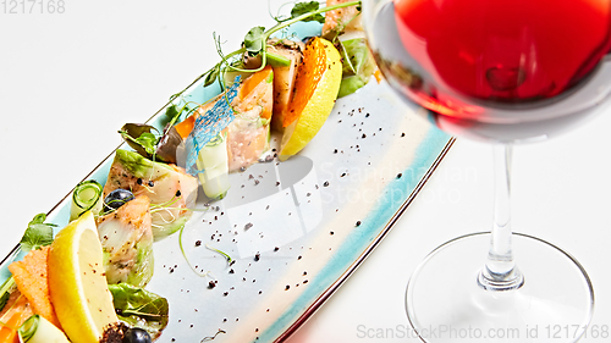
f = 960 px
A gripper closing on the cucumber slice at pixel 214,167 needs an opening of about 0.5 inches.
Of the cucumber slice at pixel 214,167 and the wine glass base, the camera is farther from the cucumber slice.
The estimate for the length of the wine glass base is 2.9 inches.
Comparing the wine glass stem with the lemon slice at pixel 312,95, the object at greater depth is the lemon slice.
